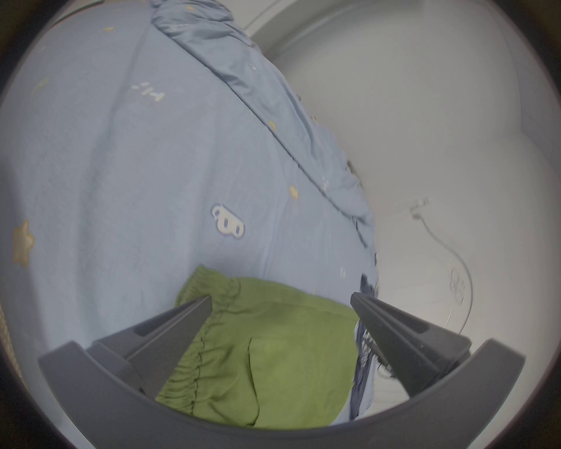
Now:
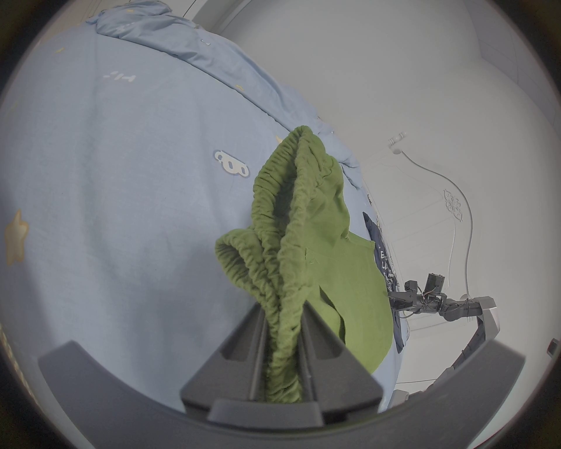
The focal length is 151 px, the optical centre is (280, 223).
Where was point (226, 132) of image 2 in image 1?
[235, 182]
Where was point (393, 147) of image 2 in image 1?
[414, 211]
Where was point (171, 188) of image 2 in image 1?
[156, 245]
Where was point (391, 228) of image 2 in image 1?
[388, 293]
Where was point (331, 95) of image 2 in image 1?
[367, 144]
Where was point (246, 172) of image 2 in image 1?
[240, 232]
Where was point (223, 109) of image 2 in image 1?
[244, 151]
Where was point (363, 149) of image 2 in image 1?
[384, 205]
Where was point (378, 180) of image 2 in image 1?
[390, 240]
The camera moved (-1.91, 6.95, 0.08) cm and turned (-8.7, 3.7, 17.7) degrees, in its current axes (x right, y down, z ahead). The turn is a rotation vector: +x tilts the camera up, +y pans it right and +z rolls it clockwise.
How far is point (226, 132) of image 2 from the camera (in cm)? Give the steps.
Same point in image 1: (235, 182)
Lens distortion: too large to triangulate
Depth by eye ≈ 19.9 cm
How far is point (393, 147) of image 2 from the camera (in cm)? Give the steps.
Same point in image 1: (414, 211)
Lens distortion: too large to triangulate
Depth by eye ≈ 99.2 cm
